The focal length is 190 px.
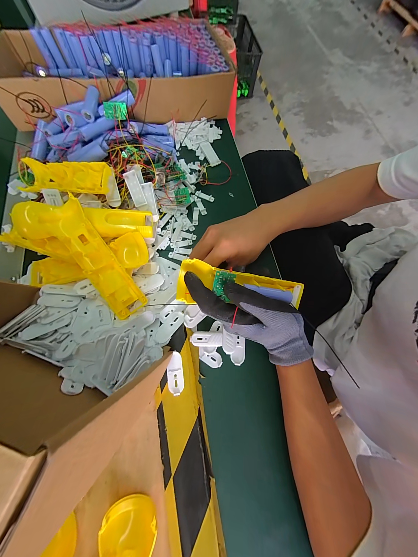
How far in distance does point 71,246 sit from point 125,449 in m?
0.250

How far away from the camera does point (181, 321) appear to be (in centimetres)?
25.5

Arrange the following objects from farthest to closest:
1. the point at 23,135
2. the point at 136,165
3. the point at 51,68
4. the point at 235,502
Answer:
1. the point at 51,68
2. the point at 23,135
3. the point at 136,165
4. the point at 235,502

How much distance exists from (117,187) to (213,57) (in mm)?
333

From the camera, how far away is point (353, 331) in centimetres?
34.2

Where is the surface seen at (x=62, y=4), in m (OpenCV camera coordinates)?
(-0.294, -0.552, 0.373)

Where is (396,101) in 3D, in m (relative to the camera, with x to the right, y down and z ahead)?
(1.569, -1.481, 1.550)

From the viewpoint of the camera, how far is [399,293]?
240mm

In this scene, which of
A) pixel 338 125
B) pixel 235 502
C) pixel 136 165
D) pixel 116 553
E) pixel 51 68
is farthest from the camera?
pixel 338 125

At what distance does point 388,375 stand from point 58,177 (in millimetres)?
597

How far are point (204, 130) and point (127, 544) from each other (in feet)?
2.030

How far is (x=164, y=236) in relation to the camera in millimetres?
311

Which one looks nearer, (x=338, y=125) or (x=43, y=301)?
(x=43, y=301)

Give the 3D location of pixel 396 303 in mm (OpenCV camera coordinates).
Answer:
(242, 32, 240)

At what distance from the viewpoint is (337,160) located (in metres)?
1.383

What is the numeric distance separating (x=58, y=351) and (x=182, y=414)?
162 mm

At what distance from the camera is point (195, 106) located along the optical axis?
0.372m

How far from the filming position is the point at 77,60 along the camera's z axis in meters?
0.388

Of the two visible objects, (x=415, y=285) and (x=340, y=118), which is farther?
(x=340, y=118)

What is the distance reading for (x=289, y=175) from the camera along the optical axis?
36.3 centimetres

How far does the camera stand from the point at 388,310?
251 mm

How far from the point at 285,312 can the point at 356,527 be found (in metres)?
0.189

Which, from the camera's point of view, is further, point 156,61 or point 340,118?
point 340,118
